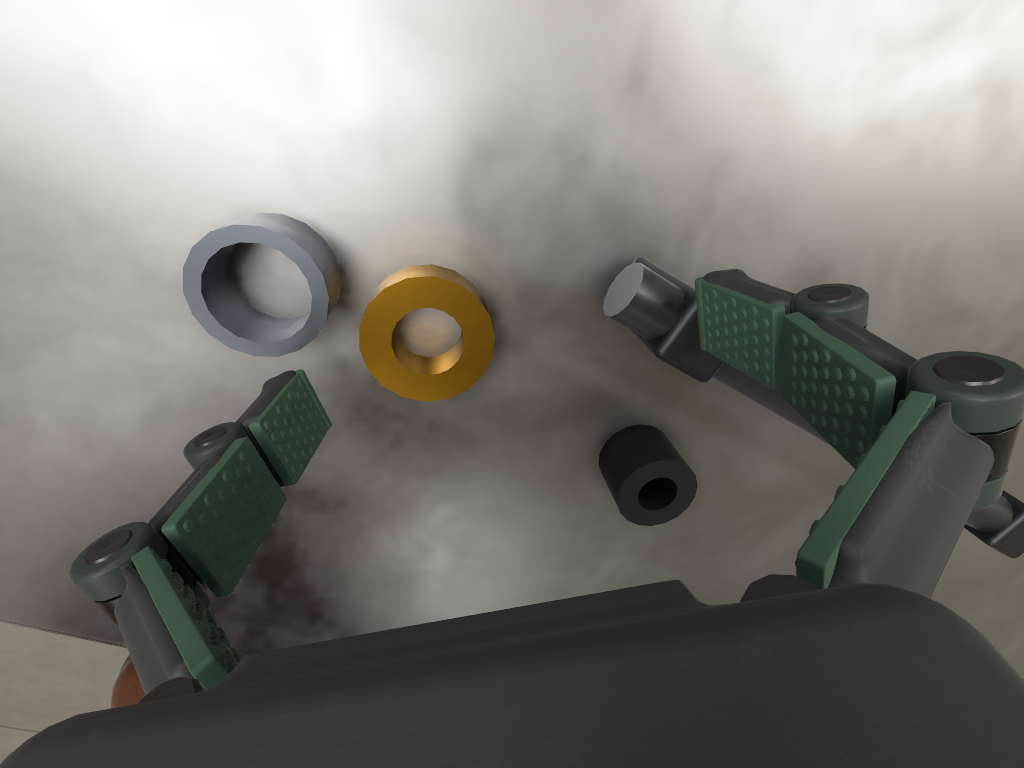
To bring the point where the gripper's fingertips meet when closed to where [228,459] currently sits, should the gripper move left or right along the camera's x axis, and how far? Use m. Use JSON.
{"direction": "left", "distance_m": 0.071}

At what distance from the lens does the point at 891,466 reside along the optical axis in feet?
0.240

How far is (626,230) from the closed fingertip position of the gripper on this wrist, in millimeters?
77

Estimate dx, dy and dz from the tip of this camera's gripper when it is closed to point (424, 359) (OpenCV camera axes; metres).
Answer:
(-0.035, 0.001, 0.041)

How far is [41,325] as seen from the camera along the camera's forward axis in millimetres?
187

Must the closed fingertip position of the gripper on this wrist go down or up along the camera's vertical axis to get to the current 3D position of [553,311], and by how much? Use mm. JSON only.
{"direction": "up", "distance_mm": 20}

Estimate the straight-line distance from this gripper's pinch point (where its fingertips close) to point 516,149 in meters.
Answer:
0.076

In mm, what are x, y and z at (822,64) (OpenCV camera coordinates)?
(114, -118, 183)

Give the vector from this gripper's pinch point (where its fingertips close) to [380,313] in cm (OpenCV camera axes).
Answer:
(-4.7, -1.5, 1.4)

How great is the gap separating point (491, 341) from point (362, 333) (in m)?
0.049

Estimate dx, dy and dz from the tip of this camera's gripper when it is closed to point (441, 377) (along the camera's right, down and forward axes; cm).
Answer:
(-2.6, 0.8, 3.0)

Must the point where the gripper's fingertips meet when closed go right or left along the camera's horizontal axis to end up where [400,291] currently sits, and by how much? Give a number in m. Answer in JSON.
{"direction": "left", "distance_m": 0.039}

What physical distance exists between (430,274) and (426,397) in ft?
0.164

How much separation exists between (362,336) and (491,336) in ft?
0.160

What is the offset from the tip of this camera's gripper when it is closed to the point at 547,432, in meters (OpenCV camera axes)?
(0.019, 0.034, 0.070)

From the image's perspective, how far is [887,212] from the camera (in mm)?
213

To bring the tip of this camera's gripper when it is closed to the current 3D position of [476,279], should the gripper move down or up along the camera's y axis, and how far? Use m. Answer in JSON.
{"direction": "up", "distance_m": 0.031}

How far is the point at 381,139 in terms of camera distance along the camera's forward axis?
17.5cm

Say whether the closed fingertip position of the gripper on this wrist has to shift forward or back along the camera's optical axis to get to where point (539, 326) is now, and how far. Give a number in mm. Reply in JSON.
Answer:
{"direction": "forward", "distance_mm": 45}

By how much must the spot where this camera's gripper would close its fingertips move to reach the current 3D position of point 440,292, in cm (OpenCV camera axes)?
(-2.4, -2.3, 1.4)
